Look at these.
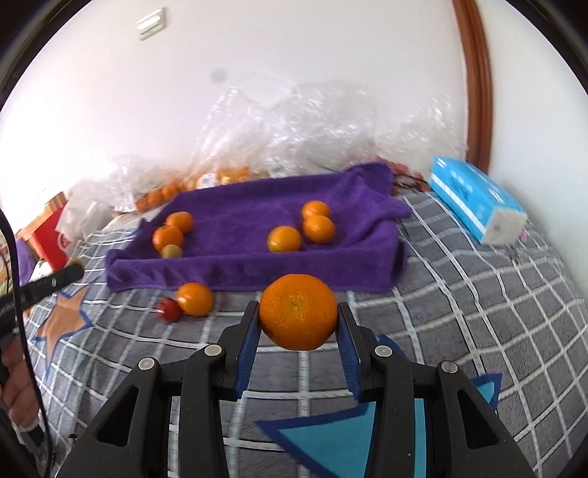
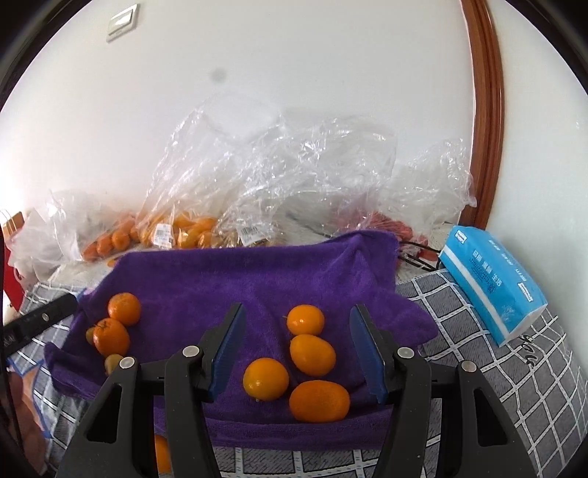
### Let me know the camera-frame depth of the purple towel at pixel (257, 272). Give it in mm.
Roughly 269 mm.

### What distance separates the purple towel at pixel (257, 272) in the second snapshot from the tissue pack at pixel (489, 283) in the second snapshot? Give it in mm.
It's about 272 mm.

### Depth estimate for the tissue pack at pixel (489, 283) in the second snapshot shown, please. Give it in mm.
Approximately 179 mm.

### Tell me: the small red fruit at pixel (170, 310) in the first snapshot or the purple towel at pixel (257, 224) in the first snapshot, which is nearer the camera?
The small red fruit is in front.

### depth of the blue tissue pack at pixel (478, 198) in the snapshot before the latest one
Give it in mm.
Depth: 205 mm.

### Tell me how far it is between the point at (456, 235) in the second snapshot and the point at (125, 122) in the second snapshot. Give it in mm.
They're about 606 mm apart.

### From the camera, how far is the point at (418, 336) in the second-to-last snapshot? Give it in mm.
Approximately 145 mm.

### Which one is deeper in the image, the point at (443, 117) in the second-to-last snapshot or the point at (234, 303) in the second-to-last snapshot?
the point at (443, 117) in the second-to-last snapshot

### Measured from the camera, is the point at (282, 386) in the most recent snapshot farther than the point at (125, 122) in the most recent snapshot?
no

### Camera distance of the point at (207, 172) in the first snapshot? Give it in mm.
I'd estimate 438 mm.

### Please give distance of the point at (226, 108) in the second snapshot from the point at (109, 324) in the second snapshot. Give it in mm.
Best guess: 366 mm.

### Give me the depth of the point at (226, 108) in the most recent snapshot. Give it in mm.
That's 324 mm.

